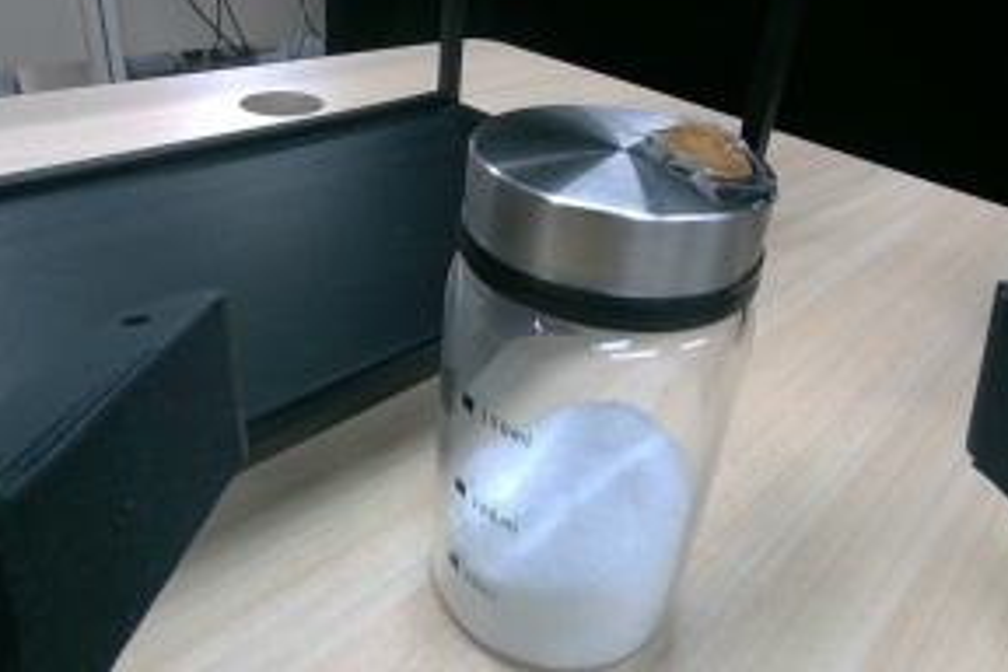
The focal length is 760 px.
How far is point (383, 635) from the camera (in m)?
0.17
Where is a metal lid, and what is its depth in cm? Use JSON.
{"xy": [617, 194], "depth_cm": 11.9}
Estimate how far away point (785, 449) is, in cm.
23.2
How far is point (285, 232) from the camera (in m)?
0.30
